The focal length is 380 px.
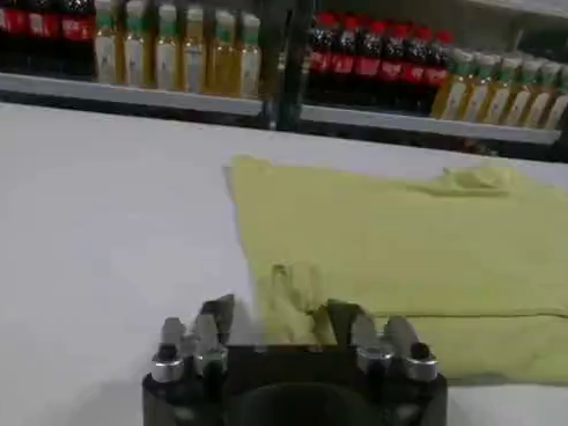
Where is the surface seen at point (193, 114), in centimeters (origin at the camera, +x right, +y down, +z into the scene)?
(-27.9, -30.4, 116.3)

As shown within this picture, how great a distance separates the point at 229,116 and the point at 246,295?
1.024 meters

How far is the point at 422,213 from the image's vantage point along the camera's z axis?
409 millimetres

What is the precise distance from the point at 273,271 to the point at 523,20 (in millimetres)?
1654

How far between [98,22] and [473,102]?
1.071m

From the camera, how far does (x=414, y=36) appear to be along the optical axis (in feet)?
3.598

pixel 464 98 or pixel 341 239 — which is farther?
pixel 464 98

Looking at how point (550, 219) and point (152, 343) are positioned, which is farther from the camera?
point (550, 219)

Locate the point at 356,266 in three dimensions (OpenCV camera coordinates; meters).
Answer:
(0.055, 0.041, 0.297)

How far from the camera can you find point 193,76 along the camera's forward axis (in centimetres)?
98.9

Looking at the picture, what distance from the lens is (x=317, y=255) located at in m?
0.301

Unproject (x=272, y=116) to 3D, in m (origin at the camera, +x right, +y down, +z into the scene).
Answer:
(-0.031, -0.249, 0.989)

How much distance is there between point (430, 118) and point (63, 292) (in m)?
1.144

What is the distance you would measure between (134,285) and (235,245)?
8.4cm

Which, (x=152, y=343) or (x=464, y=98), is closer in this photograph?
(x=152, y=343)

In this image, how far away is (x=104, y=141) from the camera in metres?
0.433

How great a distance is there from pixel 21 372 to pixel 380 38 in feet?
3.685

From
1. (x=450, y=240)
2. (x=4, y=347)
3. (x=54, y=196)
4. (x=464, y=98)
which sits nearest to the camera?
(x=4, y=347)

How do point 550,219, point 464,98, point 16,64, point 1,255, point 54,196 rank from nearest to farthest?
1. point 1,255
2. point 54,196
3. point 550,219
4. point 16,64
5. point 464,98

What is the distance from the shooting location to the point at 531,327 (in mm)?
268

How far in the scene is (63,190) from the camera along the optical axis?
321 millimetres

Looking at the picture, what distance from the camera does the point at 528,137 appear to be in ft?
4.199

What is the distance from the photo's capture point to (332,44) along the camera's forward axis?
1043 mm
